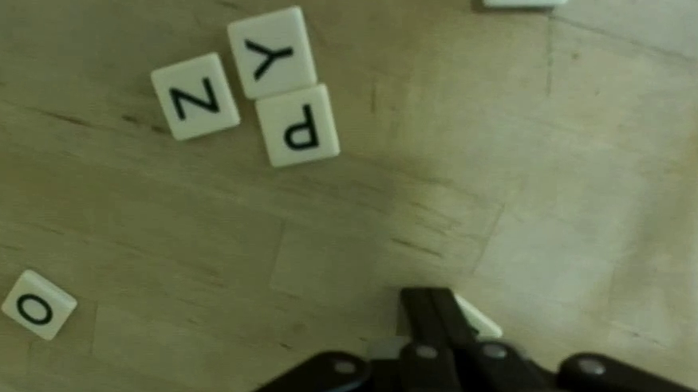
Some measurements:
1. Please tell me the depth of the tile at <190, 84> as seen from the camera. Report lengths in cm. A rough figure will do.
Approx. 15 centimetres.
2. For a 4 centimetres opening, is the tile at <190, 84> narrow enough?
Yes.
